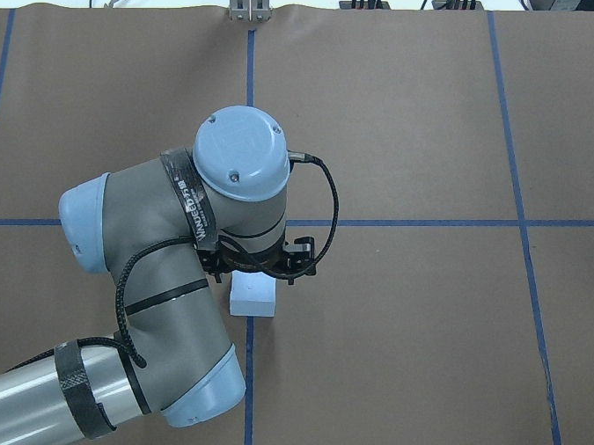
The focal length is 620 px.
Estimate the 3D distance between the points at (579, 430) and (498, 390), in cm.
11.0
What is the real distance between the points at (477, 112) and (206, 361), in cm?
70.0
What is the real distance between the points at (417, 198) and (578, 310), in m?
0.274
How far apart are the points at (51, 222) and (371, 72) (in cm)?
55.6
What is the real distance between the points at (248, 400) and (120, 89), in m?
0.542
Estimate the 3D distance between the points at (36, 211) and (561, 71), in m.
0.858
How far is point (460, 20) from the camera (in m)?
1.038
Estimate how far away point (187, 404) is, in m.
0.502
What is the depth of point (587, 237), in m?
0.897
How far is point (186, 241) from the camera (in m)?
0.512
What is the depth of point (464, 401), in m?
0.812
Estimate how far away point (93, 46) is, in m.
1.017
